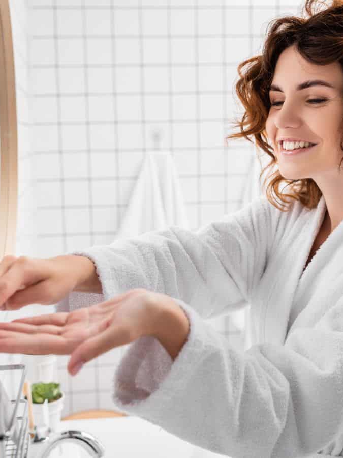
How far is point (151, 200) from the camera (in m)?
2.17
